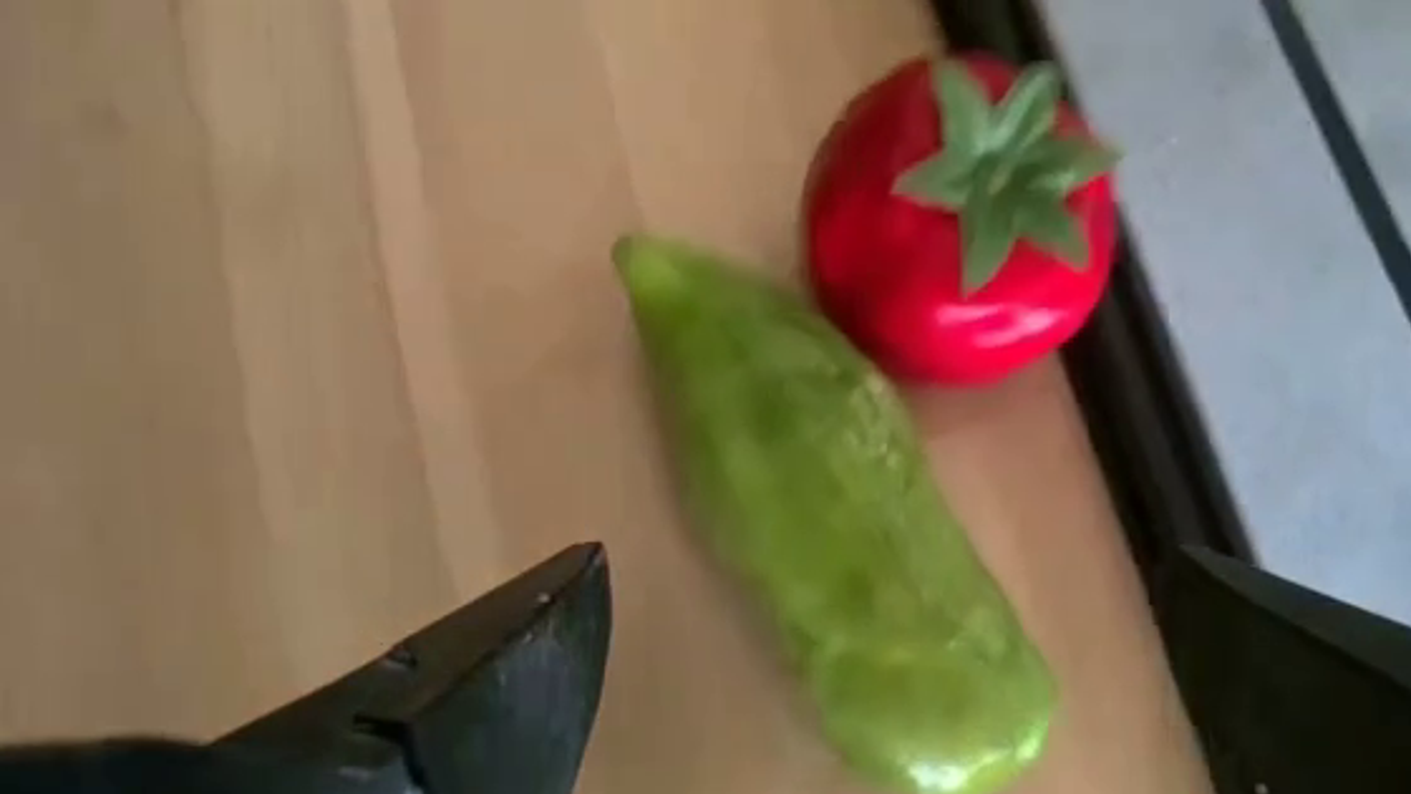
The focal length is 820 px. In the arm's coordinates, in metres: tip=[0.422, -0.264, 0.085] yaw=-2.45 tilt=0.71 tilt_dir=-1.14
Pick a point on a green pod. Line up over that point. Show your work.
Green pod: at (815, 500)
Where the gripper would land: (806, 630)
Error right in the picture ≈ -0.001 m
Error up in the picture ≈ 0.023 m
Picture right, in the arm's axes = (cos(yaw), sin(yaw)) = (cos(-2.45), sin(-2.45)) = (-0.770, -0.638)
Picture up, in the arm's axes = (-sin(yaw), cos(yaw)) = (0.638, -0.770)
Move = error right × picture right + error up × picture up = -0.001 × (-0.770, -0.638) + 0.023 × (0.638, -0.770) = (0.015, -0.017) m
Target = tip + move = (0.422, -0.264) + (0.015, -0.017) = (0.437, -0.281) m
Distance to move = √(0.015² + (-0.017)²) = 0.023 m
Already lined up (within 0.02 m)? 0.023 ≥ 0.02, so no
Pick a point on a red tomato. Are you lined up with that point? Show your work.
Red tomato: at (948, 336)
Where the gripper would land: (806, 630)
Error right in the picture ≈ 0.025 m
Error up in the picture ≈ 0.057 m
Picture right, in the arm's axes = (cos(yaw), sin(yaw)) = (cos(-2.45), sin(-2.45)) = (-0.770, -0.638)
Picture up, in the arm's axes = (-sin(yaw), cos(yaw)) = (0.638, -0.770)
Move = error right × picture right + error up × picture up = 0.025 × (-0.770, -0.638) + 0.057 × (0.638, -0.770) = (0.017, -0.060) m
Target = tip + move = (0.422, -0.264) + (0.017, -0.060) = (0.439, -0.324) m
Distance to move = √(0.017² + (-0.060)²) = 0.062 m
Lined up (within 0.02 m)? 0.062 ≥ 0.02, so no
